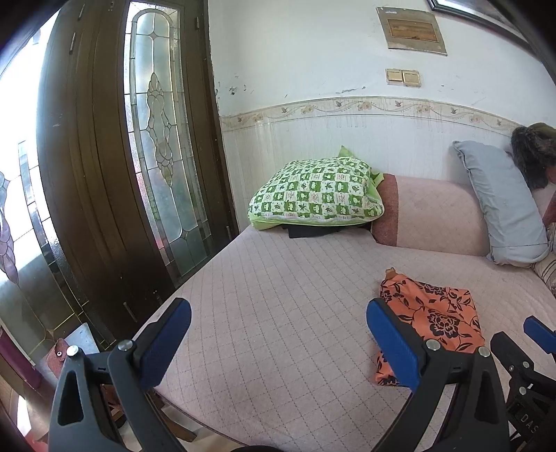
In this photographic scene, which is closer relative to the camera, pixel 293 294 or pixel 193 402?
pixel 193 402

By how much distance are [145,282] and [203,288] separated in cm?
43.0

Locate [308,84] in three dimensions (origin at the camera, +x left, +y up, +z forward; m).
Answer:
(-0.169, 0.818, 0.909)

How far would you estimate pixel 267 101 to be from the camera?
1046 mm

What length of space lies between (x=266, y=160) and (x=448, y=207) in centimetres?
100.8

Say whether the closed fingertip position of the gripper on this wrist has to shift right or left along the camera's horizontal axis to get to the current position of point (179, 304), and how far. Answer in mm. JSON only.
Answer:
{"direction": "left", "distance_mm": 50}

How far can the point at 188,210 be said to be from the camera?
1086 mm

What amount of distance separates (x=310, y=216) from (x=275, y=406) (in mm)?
617

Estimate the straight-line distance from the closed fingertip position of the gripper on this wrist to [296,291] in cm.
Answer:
47.1

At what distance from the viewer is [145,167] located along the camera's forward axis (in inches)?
31.34

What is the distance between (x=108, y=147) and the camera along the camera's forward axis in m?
0.593

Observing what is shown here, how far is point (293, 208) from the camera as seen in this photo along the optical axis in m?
0.784

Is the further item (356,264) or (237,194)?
(237,194)

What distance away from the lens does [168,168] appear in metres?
0.920

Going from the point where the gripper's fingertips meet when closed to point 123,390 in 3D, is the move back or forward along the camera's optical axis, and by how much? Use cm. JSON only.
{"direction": "back", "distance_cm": 8.9}

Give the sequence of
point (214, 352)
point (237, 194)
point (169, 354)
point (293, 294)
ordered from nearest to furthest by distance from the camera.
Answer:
point (169, 354) < point (214, 352) < point (293, 294) < point (237, 194)

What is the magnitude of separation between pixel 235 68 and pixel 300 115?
1.813ft

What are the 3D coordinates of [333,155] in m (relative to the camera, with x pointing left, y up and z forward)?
(-0.299, 0.441, 1.038)

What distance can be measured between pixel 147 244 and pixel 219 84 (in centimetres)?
108.3

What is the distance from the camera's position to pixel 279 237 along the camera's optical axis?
861 millimetres

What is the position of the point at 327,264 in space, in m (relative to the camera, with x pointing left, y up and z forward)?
(-0.164, -0.079, 0.679)

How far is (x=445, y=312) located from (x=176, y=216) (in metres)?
1.157

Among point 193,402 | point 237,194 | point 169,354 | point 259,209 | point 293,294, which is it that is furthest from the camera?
point 237,194

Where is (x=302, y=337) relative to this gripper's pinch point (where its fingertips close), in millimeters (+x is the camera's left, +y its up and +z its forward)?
(-57, -181, 310)

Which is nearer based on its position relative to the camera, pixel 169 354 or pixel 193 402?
pixel 169 354

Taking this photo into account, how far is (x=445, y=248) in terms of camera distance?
66.0 centimetres

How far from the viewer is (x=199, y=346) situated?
0.438 meters
